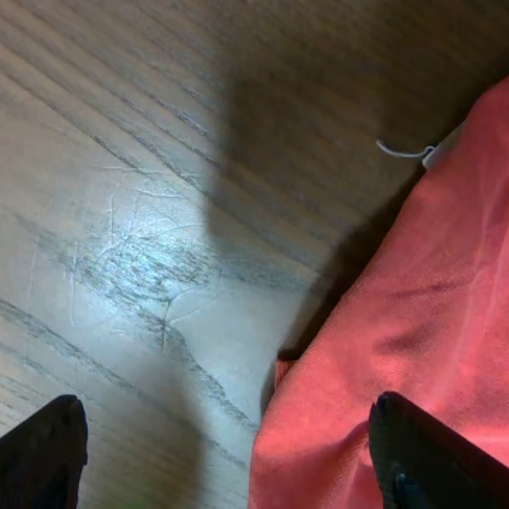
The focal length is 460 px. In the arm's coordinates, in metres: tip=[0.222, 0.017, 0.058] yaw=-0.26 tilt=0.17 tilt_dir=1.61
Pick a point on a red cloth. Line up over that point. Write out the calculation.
Red cloth: pixel (502, 318)
Going straight down, the gripper lands at: (235, 293)
Offset right in the image ~ 0.091 m
Offset up in the image ~ -0.005 m
Image right, in the arm's axes = (cos(yaw), sin(yaw)) = (cos(-0.26), sin(-0.26)) = (0.966, -0.257)
Image up, in the arm's axes = (-sin(yaw), cos(yaw)) = (0.257, 0.966)
Move = offset right * image right + offset up * image up = 0.091 * (0.966, -0.257) + (-0.005) * (0.257, 0.966) = (0.087, -0.028) m
Target = tip + move = (0.222, 0.017) + (0.087, -0.028) = (0.309, -0.011) m
Length of the move = sqrt(0.087**2 + (-0.028)**2) = 0.091 m
Already lined up (within 0.02 m)? 0.091 >= 0.02, so no
